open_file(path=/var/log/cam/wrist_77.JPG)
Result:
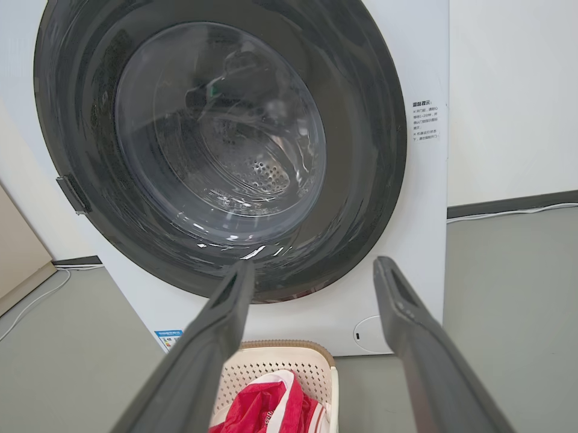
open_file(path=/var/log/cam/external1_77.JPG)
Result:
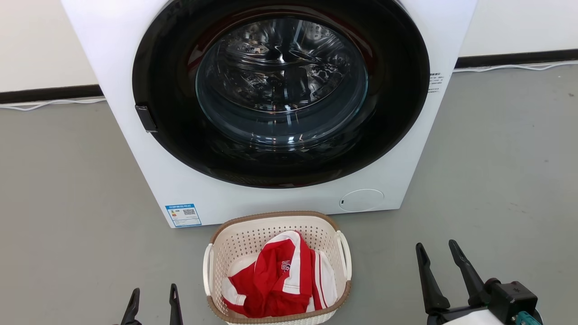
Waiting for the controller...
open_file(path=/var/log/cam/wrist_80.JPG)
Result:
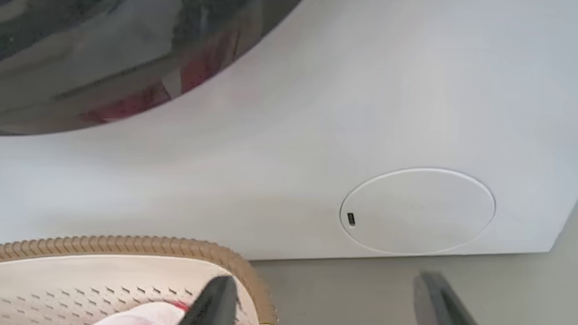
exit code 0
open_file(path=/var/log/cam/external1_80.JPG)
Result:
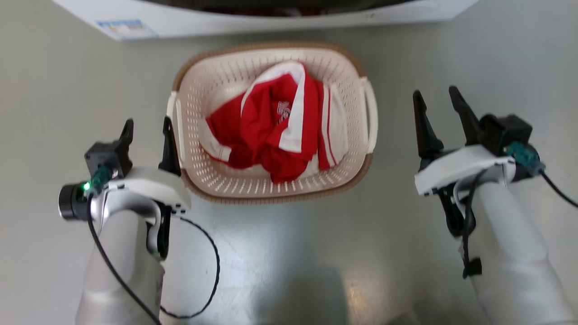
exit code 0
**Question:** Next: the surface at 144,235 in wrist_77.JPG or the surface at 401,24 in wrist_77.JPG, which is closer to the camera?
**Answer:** Pretty sure it's the surface at 401,24 in wrist_77.JPG.

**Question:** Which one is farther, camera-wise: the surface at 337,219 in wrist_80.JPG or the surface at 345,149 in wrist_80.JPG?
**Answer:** That's the surface at 337,219 in wrist_80.JPG.

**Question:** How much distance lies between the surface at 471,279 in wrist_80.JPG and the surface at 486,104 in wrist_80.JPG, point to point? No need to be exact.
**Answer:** Straight line: 19 cm.

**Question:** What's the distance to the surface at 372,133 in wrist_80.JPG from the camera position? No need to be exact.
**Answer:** That's 25 cm.

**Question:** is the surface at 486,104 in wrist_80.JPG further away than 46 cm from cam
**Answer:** Nope

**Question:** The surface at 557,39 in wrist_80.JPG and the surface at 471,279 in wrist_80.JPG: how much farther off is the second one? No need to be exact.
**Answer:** 17 cm more distance.

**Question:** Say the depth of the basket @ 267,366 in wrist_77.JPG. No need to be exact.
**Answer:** Roughly 51 cm from the viewpoint.

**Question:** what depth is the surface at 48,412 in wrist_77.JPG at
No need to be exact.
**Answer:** I'd estimate 61 cm.

